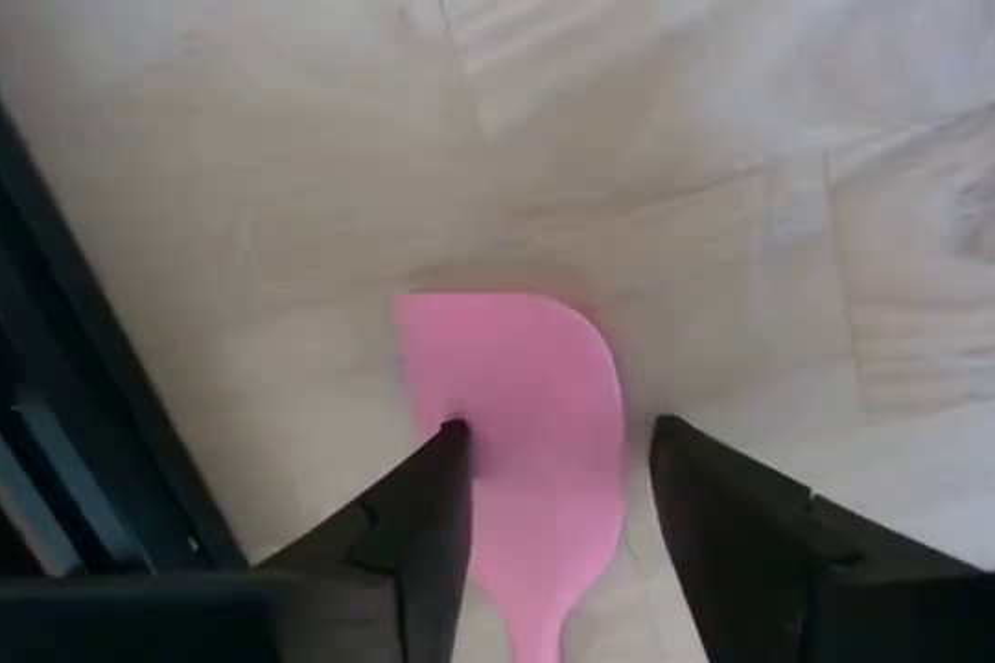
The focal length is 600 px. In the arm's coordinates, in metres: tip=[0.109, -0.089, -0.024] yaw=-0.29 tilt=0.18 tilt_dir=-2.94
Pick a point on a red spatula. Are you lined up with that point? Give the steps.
Red spatula: at (507, 358)
Spot straight below the gripper: (557, 441)
Offset right in the image ≈ -0.009 m
Offset up in the image ≈ 0.017 m
Image right, in the arm's axes = (cos(yaw), sin(yaw)) = (cos(-0.29), sin(-0.29)) = (0.958, -0.286)
Image up, in the arm's axes = (-sin(yaw), cos(yaw)) = (0.286, 0.958)
Move = offset right × image right + offset up × image up = -0.009 × (0.958, -0.286) + 0.017 × (0.286, 0.958) = (-0.004, 0.019) m
New position = tip + move = (0.109, -0.089) + (-0.004, 0.019) = (0.105, -0.070) m
Length of the move = √((-0.004)² + 0.019²) = 0.019 m
Lined up (within 0.02 m)? 0.019 < 0.02, so yes
